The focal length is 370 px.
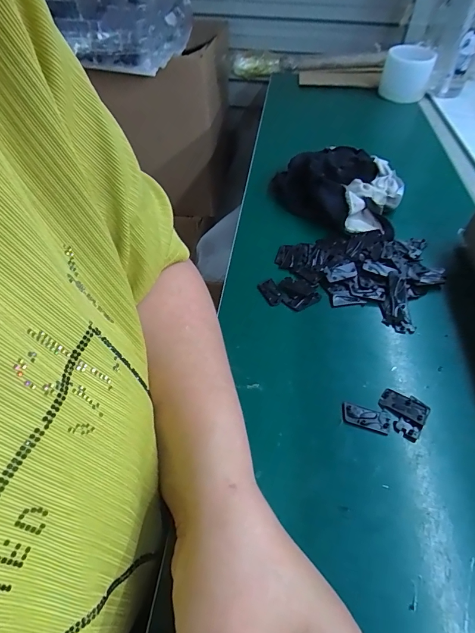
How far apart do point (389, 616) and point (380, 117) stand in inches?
30.87

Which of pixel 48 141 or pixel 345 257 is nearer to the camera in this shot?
pixel 48 141

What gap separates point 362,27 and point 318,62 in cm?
20.9

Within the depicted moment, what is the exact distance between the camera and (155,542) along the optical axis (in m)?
0.22

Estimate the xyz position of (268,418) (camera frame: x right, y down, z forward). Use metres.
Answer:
(0.023, 0.078, 0.284)

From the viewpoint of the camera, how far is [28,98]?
0.14 meters

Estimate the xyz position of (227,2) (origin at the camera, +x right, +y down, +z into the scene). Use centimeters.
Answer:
(-2.5, -75.2, 89.0)

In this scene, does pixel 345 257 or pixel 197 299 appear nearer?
pixel 197 299

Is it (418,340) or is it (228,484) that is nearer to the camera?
(228,484)

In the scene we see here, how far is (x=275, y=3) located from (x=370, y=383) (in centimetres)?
99.9

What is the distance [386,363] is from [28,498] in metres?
0.27

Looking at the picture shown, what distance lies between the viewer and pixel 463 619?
0.20m

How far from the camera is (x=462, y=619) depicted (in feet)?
0.67

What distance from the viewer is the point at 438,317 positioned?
1.147ft

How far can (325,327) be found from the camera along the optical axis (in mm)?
339

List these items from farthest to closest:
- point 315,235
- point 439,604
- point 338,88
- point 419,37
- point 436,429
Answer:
point 419,37
point 338,88
point 315,235
point 436,429
point 439,604

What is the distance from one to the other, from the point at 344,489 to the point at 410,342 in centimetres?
14.7

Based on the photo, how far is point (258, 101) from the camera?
1.07 metres

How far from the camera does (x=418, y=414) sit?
27.8 centimetres

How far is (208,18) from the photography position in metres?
0.96

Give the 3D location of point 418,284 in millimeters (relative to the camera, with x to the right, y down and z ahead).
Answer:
(179, -32, 369)

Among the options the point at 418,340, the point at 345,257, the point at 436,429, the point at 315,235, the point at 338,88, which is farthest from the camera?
the point at 338,88

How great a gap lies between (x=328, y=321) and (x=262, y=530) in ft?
0.70
